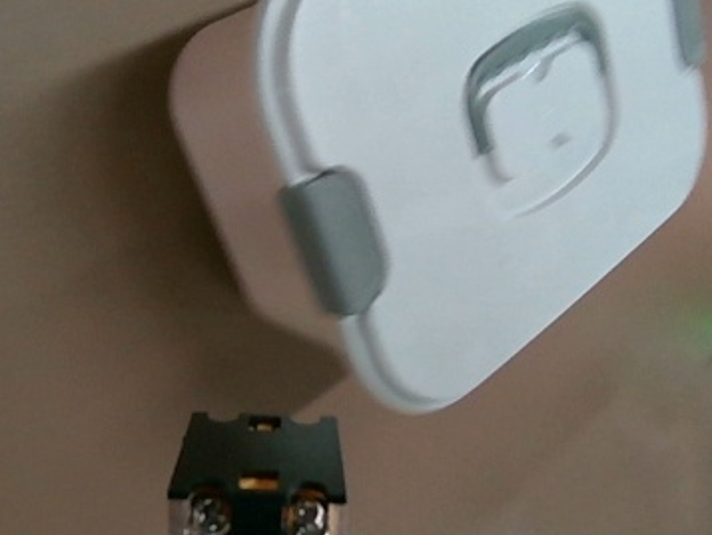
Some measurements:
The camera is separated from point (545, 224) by 43.3 centimeters.
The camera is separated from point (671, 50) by 50.5 centimeters.
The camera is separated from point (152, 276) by 45.0 centimeters.
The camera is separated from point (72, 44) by 40.8 centimeters.
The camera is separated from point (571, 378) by 74.3 centimeters.
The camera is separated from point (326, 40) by 32.7 centimeters.
